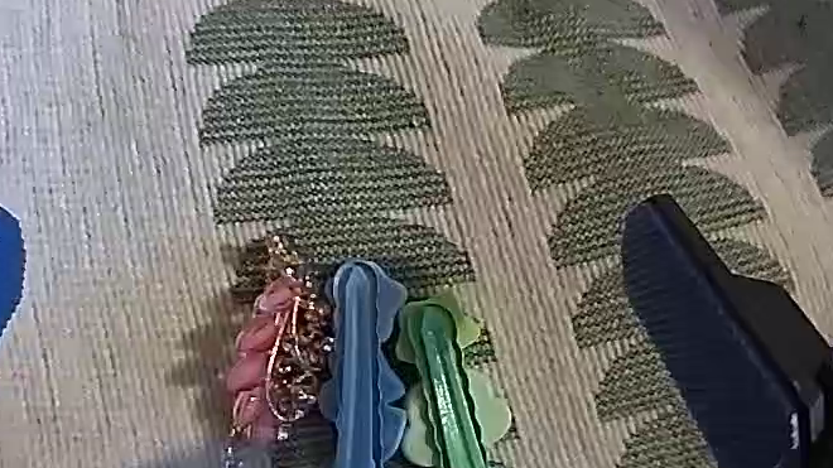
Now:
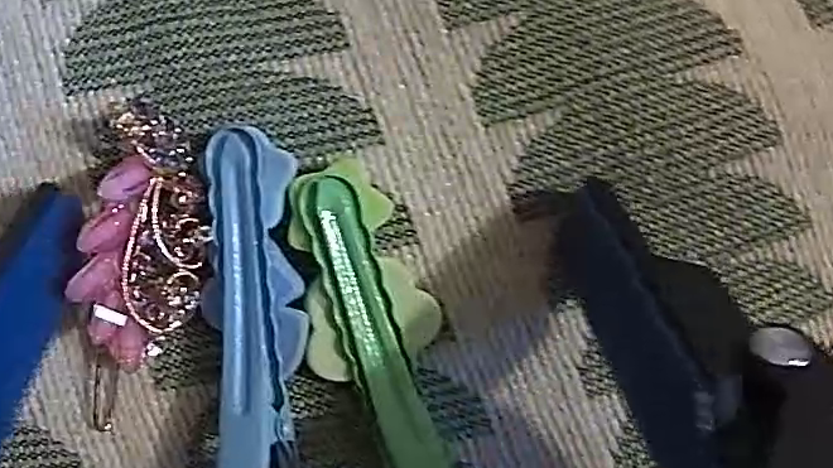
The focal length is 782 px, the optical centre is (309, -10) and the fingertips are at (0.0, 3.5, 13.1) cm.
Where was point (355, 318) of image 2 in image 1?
[444, 416]
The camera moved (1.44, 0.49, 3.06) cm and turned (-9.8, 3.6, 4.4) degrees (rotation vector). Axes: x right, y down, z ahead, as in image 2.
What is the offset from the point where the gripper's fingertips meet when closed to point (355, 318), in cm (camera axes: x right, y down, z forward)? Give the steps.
In image 1: (444, 416)
Lens distortion: too large to triangulate
Depth by eye ≈ 10.5 cm
Right of the camera ≈ 0.7 cm
Down from the camera ≈ 4.7 cm
Offset = (right, down, depth) - fingertips = (0.7, 4.7, 10.5) - (0.0, 3.5, 13.1) = (0.7, 1.2, -2.6) cm
Between the fingers? maybe
